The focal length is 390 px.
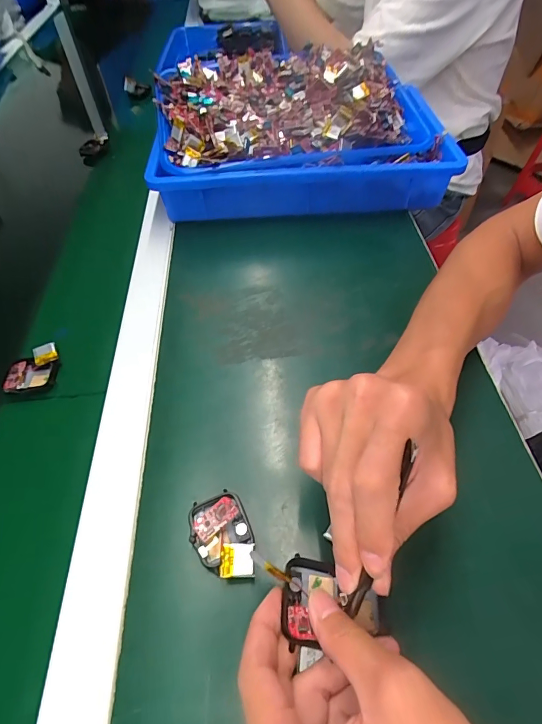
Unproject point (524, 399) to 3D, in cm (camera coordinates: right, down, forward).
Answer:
(56.8, 8.4, 88.1)

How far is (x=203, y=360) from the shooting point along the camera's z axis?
363 millimetres

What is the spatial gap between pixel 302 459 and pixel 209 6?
1.255 meters

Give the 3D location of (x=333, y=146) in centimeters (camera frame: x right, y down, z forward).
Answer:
(7.5, -25.8, 47.1)

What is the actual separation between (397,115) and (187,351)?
405 mm

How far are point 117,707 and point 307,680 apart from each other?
0.365 ft

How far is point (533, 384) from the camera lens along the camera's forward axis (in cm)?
88.9

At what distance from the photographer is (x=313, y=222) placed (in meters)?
0.497

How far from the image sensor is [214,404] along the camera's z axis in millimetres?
334

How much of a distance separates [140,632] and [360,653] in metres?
0.144

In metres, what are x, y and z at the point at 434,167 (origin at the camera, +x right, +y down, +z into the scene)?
(0.185, -0.221, 0.447)

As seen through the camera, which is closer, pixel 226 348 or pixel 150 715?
pixel 150 715

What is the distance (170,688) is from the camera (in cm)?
22.7

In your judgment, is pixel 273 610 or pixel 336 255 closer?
pixel 273 610

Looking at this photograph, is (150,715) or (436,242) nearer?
(150,715)

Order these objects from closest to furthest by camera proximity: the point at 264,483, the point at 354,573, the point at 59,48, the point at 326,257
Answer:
the point at 354,573 < the point at 264,483 < the point at 326,257 < the point at 59,48

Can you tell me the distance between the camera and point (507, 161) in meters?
1.593

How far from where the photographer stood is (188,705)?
0.732 ft

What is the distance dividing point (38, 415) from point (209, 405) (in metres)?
0.155

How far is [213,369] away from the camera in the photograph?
0.358 m

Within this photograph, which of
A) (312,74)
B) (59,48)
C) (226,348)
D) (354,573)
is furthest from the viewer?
(59,48)

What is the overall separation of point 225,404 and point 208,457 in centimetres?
5.0

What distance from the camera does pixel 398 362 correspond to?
293 millimetres
